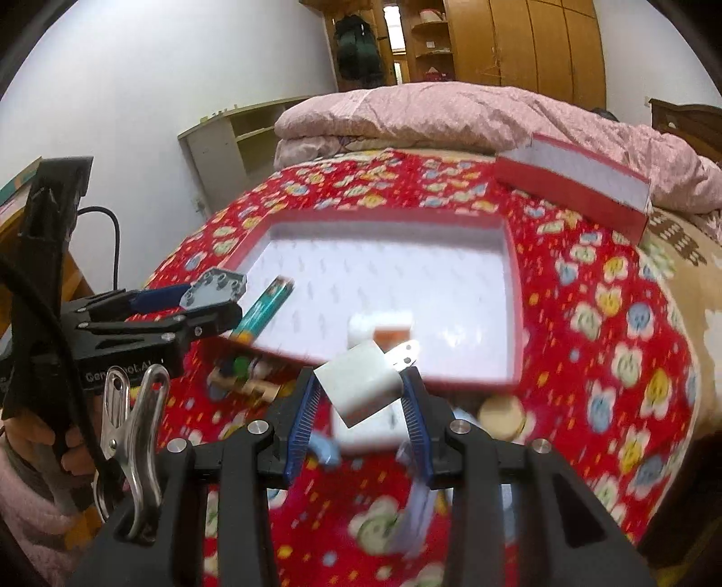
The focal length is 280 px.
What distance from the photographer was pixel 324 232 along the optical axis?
32.0 centimetres

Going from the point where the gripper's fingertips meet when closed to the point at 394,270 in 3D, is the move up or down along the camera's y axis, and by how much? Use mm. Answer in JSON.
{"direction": "up", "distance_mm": 69}

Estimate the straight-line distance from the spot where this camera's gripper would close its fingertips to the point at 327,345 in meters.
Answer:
0.102

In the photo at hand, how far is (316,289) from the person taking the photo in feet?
0.882

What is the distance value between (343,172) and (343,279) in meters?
0.357

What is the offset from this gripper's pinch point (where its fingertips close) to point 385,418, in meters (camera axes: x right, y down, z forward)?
(0.014, 0.036, 0.035)

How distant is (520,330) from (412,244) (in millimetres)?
151

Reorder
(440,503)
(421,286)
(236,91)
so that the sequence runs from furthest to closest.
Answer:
(236,91) → (421,286) → (440,503)

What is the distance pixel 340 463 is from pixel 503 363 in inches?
5.42

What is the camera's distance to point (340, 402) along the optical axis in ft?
0.339

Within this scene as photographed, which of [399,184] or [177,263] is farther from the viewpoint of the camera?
[399,184]

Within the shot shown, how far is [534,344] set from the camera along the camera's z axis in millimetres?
189

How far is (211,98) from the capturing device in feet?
3.921

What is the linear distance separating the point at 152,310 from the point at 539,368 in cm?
30.5

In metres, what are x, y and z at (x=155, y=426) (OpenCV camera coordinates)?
(-0.064, 0.038, 0.063)

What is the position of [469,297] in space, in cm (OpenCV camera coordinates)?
(9.4, -0.5, 23.1)

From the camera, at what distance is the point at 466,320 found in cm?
21.7

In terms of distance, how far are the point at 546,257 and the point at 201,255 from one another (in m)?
0.438

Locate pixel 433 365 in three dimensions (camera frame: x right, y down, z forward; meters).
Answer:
(0.053, 0.046, 0.199)

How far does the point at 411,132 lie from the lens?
2.146 ft

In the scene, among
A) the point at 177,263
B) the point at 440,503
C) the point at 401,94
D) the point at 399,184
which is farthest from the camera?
the point at 401,94

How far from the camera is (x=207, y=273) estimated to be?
208 millimetres

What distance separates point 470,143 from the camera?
2.016ft

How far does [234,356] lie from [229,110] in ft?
4.584

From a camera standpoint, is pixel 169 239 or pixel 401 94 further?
pixel 169 239

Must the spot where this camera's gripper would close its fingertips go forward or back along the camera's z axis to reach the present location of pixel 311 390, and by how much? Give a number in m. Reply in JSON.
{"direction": "back", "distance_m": 0.026}

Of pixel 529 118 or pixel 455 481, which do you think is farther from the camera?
pixel 529 118
